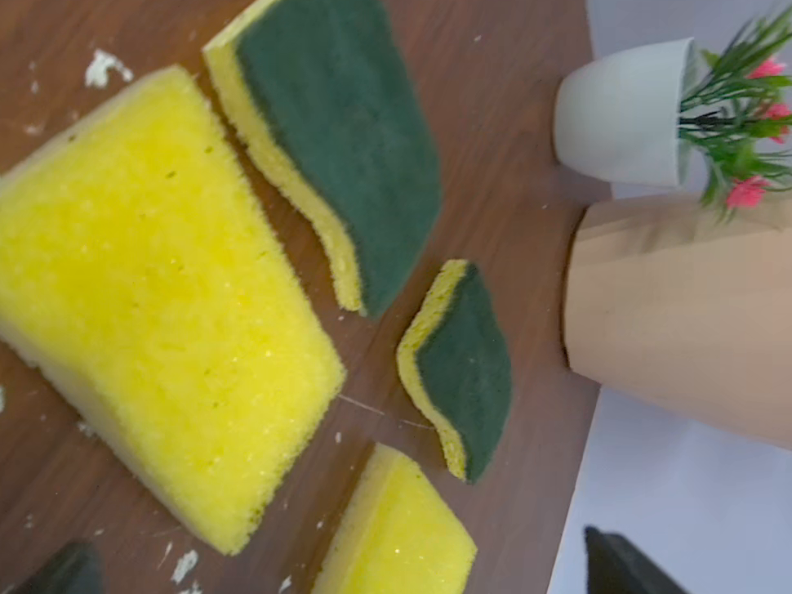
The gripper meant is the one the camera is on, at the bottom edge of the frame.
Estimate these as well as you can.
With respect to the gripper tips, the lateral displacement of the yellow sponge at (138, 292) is 49 mm left.
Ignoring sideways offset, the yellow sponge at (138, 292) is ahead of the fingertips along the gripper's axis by 61 mm.
